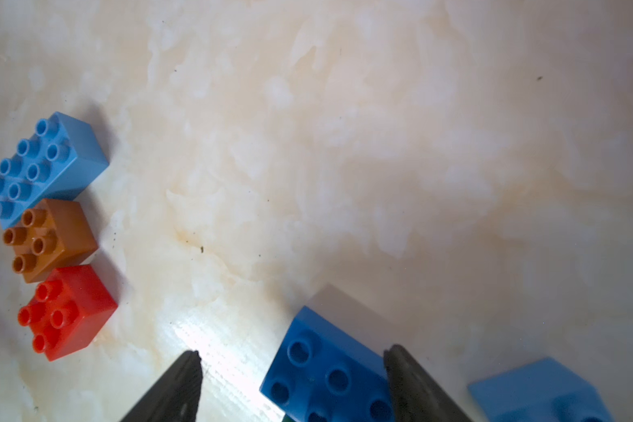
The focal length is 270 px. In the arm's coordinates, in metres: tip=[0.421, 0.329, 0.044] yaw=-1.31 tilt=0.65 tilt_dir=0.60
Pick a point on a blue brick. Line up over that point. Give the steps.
Blue brick: at (330, 380)
Spot straight below the gripper: (302, 358)
Gap right in the image ≈ 0.011 m
Gap up in the image ≈ -0.007 m
Image right, in the arm's axes = (cos(yaw), sin(yaw)) = (cos(-1.31), sin(-1.31)) = (0.258, -0.966)
Image up, in the arm's axes = (-sin(yaw), cos(yaw)) = (0.966, 0.258)
Move = gap right * image right + gap up * image up = 0.011 * (0.258, -0.966) + (-0.007) * (0.966, 0.258) = (-0.004, -0.012) m
Goal = tip + move = (0.421, 0.329) + (-0.004, -0.012) = (0.417, 0.317) m
Distance to move = sqrt((-0.004)^2 + (-0.012)^2) = 0.013 m
Already lined up (within 0.02 m)? 0.013 < 0.02, so yes
